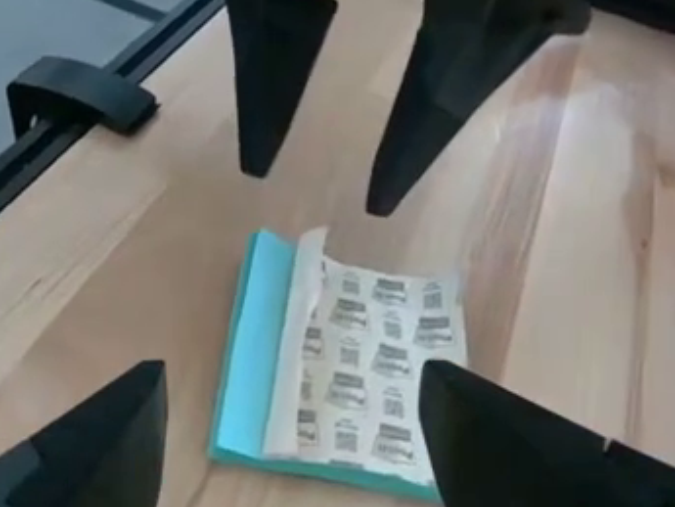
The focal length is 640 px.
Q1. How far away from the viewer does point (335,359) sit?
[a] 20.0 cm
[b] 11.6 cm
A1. a

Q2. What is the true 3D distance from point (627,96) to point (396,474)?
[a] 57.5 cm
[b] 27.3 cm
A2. b

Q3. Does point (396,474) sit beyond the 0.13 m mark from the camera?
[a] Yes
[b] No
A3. a

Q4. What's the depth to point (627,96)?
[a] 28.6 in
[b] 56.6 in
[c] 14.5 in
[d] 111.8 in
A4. c

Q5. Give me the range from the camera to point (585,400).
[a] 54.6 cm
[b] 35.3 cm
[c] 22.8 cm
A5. c

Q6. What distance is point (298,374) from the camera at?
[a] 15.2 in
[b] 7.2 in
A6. b

